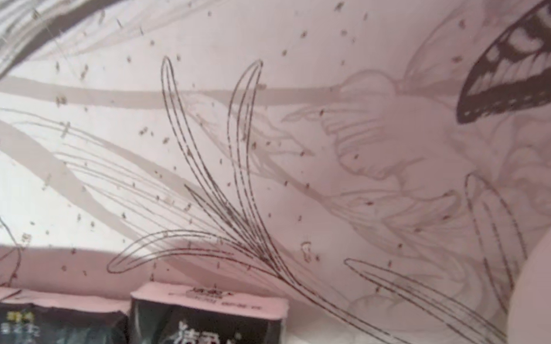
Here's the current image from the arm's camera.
How far away does the point at (153, 197) sit from the point where this was shot? Reply in plain English. -> The camera is 0.132 meters from the point at (153, 197).
Distance, the point at (371, 167) to the point at (103, 91)? Reply in plain English. -> Approximately 0.093 meters.
At what distance from the camera does the point at (286, 256) appear? Reply in plain English. -> The depth is 0.130 meters.
Looking at this photo, what's the depth of the point at (21, 41)? Reply in plain English. -> It's roughly 0.136 meters from the lens.
